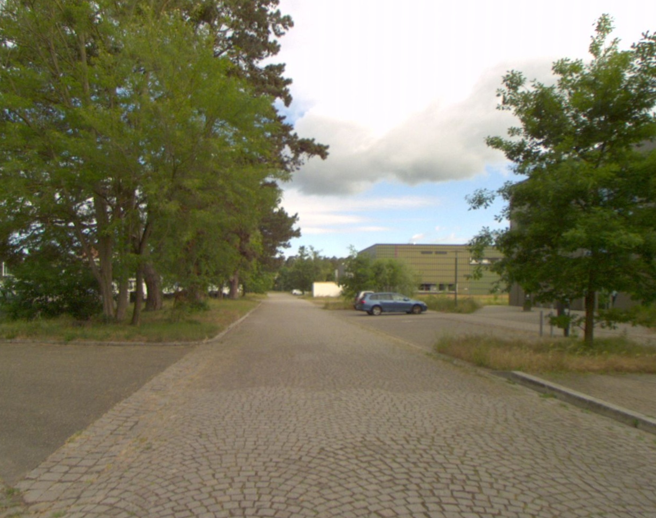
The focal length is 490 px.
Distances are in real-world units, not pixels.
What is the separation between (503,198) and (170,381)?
27.1 ft

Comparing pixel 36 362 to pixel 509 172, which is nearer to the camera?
pixel 36 362

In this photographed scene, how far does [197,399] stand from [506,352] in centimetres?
699

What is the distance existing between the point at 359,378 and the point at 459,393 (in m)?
1.86

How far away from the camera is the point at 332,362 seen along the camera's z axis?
1075 cm

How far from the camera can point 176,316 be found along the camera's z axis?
20408mm

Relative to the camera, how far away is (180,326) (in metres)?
16.5

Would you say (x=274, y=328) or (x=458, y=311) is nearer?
(x=274, y=328)

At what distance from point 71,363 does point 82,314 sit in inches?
248

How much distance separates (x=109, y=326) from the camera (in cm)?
1508

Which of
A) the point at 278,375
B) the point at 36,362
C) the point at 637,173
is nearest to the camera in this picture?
the point at 278,375

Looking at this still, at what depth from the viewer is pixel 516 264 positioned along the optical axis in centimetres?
1208

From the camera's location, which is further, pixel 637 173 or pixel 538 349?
pixel 538 349

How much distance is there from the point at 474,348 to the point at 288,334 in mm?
7626

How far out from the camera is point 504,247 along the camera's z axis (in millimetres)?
11334

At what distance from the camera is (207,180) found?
1197 cm

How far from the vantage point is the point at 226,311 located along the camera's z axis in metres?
26.5

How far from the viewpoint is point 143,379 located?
8561mm

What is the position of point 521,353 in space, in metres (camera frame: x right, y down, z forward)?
(4.09, 2.06, 10.86)

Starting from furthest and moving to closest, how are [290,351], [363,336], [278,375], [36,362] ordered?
[363,336] → [290,351] → [36,362] → [278,375]

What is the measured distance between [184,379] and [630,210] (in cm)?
989

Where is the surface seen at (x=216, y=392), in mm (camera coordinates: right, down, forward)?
(-1833, 2160, 7553)

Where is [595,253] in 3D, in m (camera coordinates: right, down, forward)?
(5.02, -0.07, 9.90)
